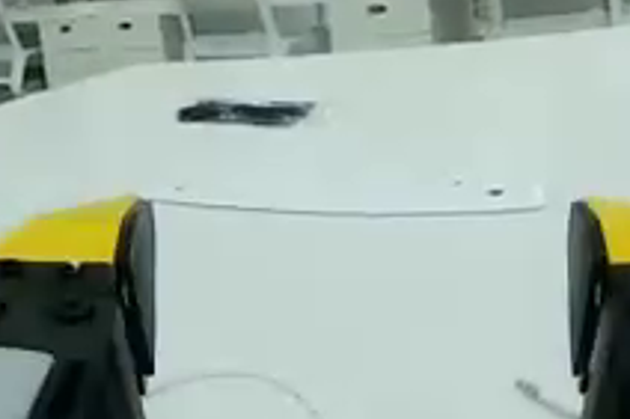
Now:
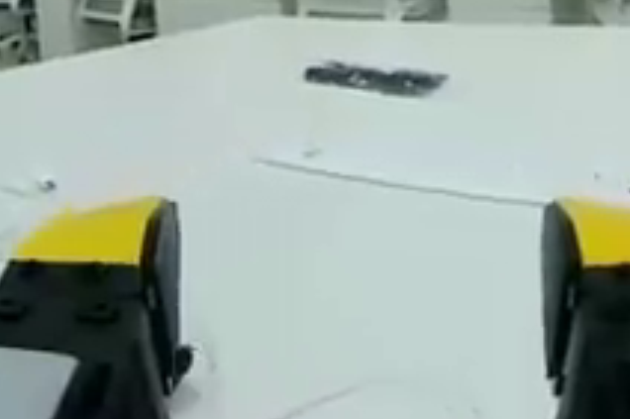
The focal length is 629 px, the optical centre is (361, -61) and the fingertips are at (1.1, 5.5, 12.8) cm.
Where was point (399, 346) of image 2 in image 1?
[266, 355]
